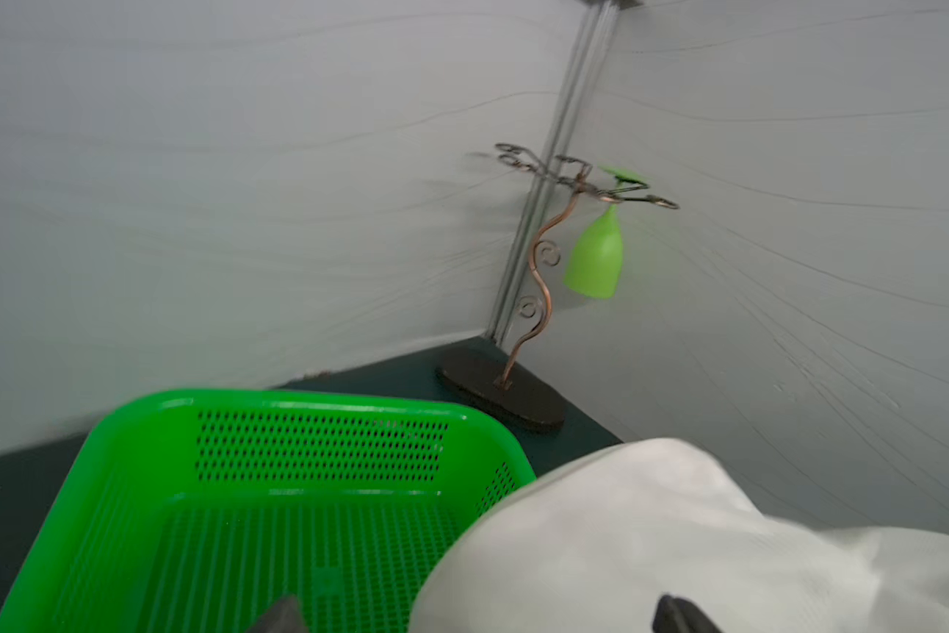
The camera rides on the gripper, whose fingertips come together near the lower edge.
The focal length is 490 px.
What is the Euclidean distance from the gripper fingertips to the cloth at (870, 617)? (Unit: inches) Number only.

5.6

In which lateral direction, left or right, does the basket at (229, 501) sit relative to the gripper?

left

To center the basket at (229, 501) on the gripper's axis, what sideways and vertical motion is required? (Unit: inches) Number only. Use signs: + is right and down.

[-9.4, 9.6]

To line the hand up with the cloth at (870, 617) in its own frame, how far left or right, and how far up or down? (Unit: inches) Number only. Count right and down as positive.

[4.9, 2.2]

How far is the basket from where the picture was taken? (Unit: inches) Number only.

18.4

